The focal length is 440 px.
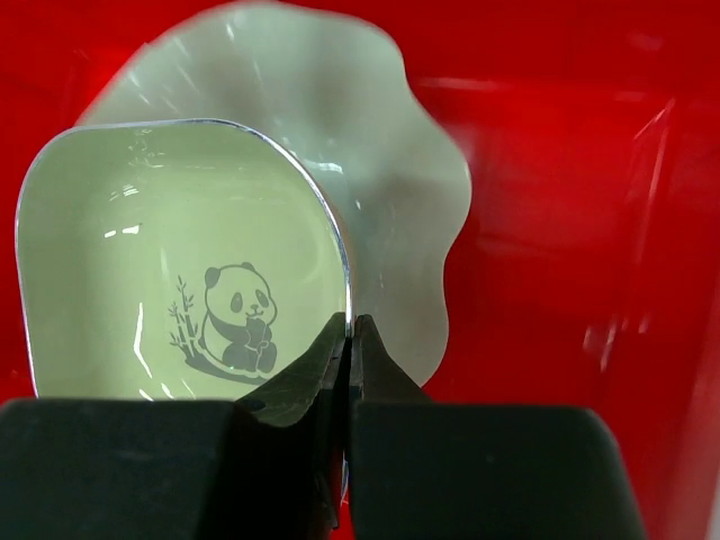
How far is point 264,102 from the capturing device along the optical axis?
228mm

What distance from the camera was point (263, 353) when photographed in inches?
6.90

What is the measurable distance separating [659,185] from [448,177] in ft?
0.363

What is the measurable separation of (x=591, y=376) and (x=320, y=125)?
18.7 cm

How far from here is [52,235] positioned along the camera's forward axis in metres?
0.170

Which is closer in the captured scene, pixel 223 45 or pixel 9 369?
pixel 223 45

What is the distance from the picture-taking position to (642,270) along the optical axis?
0.689 ft

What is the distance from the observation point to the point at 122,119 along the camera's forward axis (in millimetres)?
230

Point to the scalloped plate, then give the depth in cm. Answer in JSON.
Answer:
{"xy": [405, 191], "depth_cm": 20.5}

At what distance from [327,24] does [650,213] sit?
18.0 cm

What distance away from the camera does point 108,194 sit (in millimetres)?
176

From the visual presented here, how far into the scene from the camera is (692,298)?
16.6cm

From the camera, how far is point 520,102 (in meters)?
0.242

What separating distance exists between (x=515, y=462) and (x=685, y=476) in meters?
0.177

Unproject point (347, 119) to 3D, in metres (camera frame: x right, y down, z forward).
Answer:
(-0.011, -0.071, 0.214)

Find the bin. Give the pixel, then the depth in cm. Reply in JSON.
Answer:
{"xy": [585, 224], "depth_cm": 23.0}

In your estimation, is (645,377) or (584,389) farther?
(584,389)

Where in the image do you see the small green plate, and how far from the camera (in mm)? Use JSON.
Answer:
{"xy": [180, 281], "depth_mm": 182}

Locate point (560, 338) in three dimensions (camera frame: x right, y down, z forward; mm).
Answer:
(100, 37, 230)

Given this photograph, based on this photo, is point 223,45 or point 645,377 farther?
point 223,45
